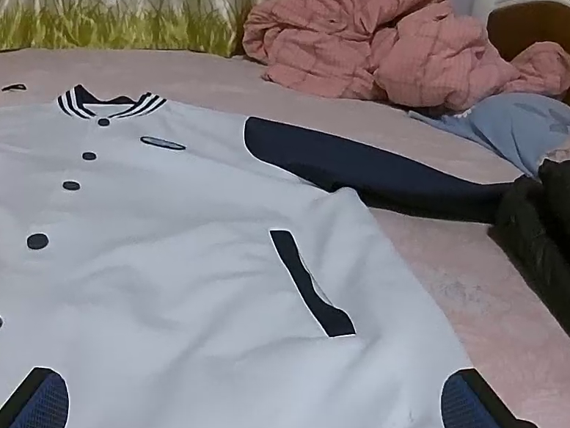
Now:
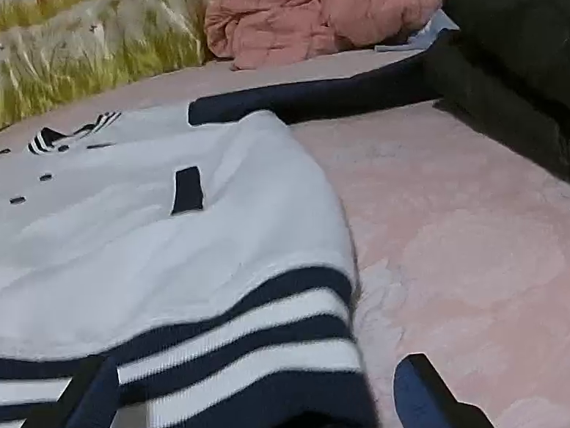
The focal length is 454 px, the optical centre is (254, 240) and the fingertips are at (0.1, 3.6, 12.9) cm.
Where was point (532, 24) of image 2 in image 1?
out of view
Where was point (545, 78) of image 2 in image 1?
out of view
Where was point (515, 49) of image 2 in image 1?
out of view
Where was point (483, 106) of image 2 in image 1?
[550, 281]
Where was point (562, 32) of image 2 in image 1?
out of view
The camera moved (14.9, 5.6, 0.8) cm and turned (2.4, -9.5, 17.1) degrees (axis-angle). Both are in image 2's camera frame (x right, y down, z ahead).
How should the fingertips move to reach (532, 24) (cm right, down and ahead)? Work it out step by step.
In image 1: out of view, so can't triangulate
Depth by eye ~ 20.3 cm
Right of the camera ~ 16.0 cm
Down from the camera ~ -12.4 cm
From the fingertips = (right, down, depth) - fingertips = (16.0, -12.4, 20.3) - (0.1, 3.6, 12.9) = (15.9, -16.0, 7.4) cm
Between the fingers? no
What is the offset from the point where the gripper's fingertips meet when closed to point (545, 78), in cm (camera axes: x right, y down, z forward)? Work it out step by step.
In image 1: out of view, so can't triangulate
Depth by eye ~ 19.5 cm
Right of the camera ~ 15.6 cm
Down from the camera ~ -8.7 cm
From the fingertips = (right, down, depth) - fingertips = (15.6, -8.7, 19.5) - (0.1, 3.6, 12.9) = (15.5, -12.3, 6.6) cm
Between the fingers? no
